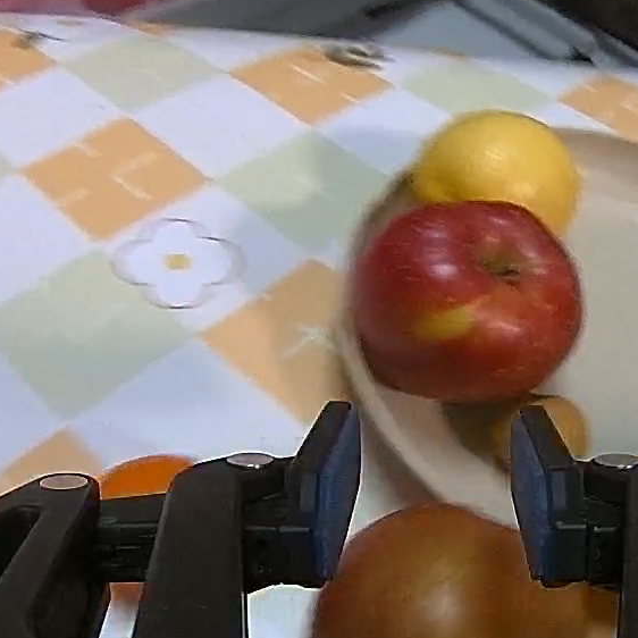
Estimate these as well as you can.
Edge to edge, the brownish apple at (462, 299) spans 6.8 centimetres.
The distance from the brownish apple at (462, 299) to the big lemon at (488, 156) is 6.9 centimetres.
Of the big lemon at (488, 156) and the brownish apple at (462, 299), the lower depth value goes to the brownish apple.
